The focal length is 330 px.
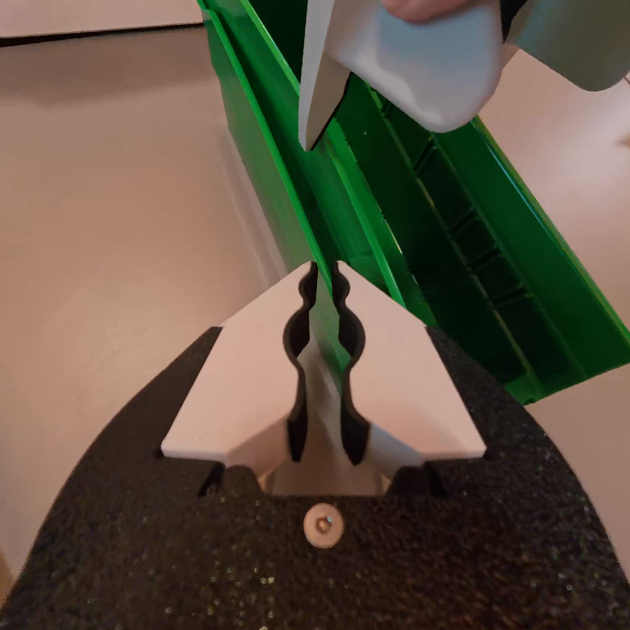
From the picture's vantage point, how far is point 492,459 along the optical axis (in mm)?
64

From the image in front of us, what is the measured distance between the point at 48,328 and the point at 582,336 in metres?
0.29

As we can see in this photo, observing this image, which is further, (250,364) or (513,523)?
(250,364)

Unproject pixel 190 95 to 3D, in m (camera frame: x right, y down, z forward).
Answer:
(-0.105, -0.188, 0.275)

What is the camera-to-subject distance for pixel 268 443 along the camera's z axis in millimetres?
69

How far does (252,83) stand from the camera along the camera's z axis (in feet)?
0.56

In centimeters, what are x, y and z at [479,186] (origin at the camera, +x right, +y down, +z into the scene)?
(8.4, -6.6, 16.1)

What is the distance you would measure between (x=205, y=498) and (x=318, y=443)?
176mm

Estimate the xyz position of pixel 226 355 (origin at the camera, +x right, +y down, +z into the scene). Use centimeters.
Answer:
(-2.3, 1.0, 8.8)

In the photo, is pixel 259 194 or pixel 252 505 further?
pixel 259 194

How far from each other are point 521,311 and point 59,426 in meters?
0.26

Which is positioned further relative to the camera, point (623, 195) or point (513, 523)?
point (623, 195)

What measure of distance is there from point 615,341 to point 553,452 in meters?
0.11

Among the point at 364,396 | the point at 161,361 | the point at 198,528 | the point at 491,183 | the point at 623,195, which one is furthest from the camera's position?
the point at 623,195

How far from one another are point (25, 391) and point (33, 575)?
0.642 feet

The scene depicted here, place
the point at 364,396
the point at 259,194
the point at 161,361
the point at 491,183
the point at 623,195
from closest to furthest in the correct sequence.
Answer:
the point at 364,396 → the point at 491,183 → the point at 161,361 → the point at 259,194 → the point at 623,195

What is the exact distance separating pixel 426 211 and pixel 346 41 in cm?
12.5

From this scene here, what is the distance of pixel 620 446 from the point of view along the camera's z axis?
26.6cm

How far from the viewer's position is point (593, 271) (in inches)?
12.30

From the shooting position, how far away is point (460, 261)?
18.8cm

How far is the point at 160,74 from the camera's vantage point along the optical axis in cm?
27.5

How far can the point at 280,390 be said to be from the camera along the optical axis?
0.08 metres

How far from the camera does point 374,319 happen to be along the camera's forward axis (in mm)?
100
